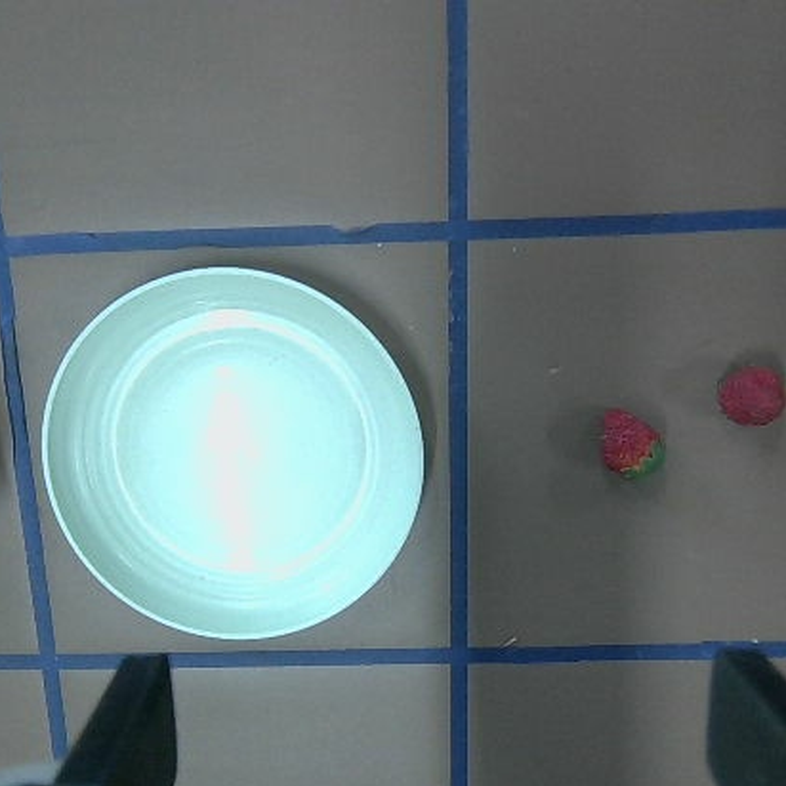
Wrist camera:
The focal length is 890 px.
Ignore everything else; how wide is the plate at <235, 443>? -> 8 in.
